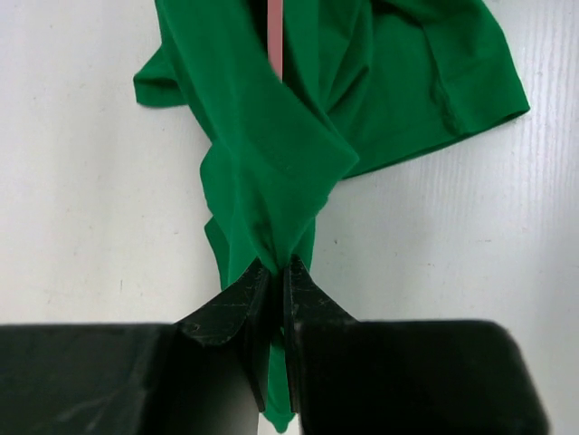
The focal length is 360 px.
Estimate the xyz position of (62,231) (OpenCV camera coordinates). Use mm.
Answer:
(-240, 9, 368)

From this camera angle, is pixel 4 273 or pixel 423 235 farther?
pixel 4 273

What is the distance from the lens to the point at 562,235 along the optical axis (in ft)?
0.78

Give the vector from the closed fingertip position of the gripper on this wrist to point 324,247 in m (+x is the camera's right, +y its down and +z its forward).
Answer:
(0.032, 0.004, 0.136)

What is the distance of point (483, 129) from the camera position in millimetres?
247

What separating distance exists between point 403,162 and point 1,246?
439 mm

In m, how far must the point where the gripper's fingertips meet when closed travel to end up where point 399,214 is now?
0.15

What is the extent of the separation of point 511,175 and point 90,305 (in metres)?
0.39

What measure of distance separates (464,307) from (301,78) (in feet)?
0.67

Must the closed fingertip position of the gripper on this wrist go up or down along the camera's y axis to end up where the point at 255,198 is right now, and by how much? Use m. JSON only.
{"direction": "up", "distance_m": 0.025}

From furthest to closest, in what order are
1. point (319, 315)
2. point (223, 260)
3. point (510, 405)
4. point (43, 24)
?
1. point (43, 24)
2. point (223, 260)
3. point (319, 315)
4. point (510, 405)

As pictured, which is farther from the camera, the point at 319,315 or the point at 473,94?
the point at 473,94

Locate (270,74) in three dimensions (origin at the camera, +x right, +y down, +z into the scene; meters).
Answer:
(-0.009, -0.059, 0.141)

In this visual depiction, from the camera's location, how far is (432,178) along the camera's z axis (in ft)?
0.86

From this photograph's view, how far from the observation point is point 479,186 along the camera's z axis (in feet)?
0.83

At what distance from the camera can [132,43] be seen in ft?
1.11

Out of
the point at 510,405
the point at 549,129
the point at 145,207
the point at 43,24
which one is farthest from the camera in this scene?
the point at 43,24

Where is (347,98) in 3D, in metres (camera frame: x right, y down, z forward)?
(0.042, -0.094, 0.267)

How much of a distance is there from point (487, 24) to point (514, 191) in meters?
0.11

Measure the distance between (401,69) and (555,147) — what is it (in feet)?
0.39

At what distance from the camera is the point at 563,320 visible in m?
0.24

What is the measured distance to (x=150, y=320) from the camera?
13.27 inches

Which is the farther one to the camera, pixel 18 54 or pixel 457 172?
pixel 18 54

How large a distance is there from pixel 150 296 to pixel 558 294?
0.33m

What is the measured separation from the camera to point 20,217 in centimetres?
38.5

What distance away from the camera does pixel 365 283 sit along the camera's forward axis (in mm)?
277

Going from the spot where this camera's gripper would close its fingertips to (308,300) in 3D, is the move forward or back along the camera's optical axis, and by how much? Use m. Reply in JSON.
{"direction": "back", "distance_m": 0.057}
